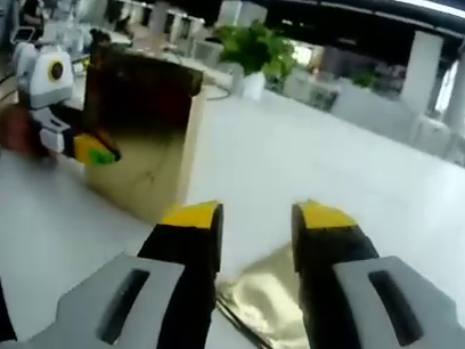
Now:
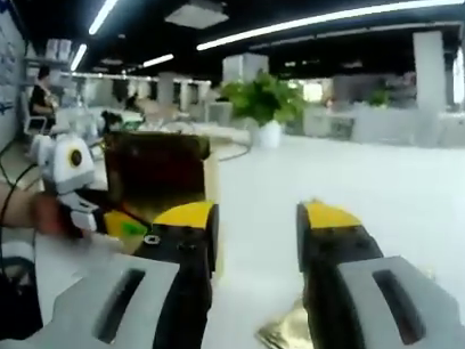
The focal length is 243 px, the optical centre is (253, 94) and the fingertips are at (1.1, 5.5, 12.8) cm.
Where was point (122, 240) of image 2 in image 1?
[87, 166]
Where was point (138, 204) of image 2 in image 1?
[112, 130]
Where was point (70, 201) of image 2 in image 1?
[41, 117]
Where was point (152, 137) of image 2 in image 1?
[144, 61]
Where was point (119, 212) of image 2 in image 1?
[90, 136]
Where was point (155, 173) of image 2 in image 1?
[138, 100]
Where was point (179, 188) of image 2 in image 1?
[161, 120]
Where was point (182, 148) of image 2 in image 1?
[174, 79]
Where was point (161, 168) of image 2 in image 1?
[145, 95]
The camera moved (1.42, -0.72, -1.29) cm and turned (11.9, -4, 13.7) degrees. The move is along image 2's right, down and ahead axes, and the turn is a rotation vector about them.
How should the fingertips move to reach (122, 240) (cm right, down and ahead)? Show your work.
In image 1: (87, 166)
Lens distortion: too large to triangulate
Depth by eye ≈ 22.2 cm
Right of the camera ≈ -15.9 cm
Down from the camera ≈ 17.6 cm
From the fingertips = (right, down, depth) − fingertips = (-15.9, 17.6, 22.2) − (1.1, 5.5, 12.8) = (-17.0, 12.1, 9.4) cm
Between the fingers? no
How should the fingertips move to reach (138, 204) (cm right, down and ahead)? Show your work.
In image 1: (112, 130)
Lens distortion: too large to triangulate
Depth by eye ≈ 21.6 cm
Right of the camera ≈ -12.2 cm
Down from the camera ≈ 11.6 cm
From the fingertips = (right, down, depth) − fingertips = (-12.2, 11.6, 21.6) − (1.1, 5.5, 12.8) = (-13.3, 6.1, 8.8) cm
Between the fingers? no
